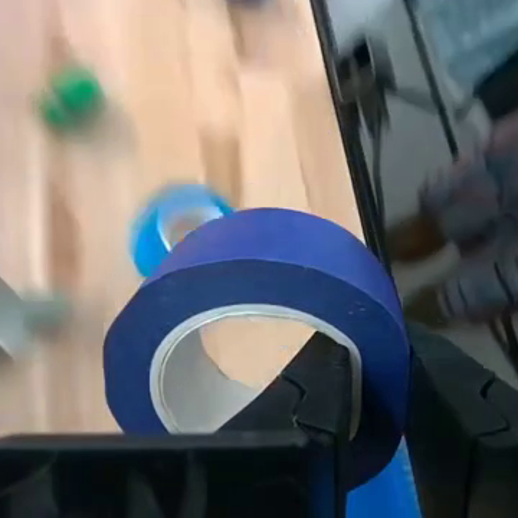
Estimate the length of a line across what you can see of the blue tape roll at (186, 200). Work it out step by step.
Actual size ≈ 5.8 cm
Edge pixels: (131, 252), (210, 190)
Size in pixels = sqrt((210 - 131)^2 + (252 - 190)^2) = 100 px
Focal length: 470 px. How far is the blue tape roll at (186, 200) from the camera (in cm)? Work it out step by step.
Distance from the camera = focal length * actual size / size in pixels = 470 * 5.8 / 100 = 27.3 cm
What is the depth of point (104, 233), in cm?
26.5
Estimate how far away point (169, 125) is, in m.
0.314
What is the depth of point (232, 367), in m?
0.284
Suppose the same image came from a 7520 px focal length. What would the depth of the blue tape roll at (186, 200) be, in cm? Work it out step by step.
Distance from the camera = focal length * actual size / size in pixels = 7520 * 5.8 / 100 = 436.2 cm
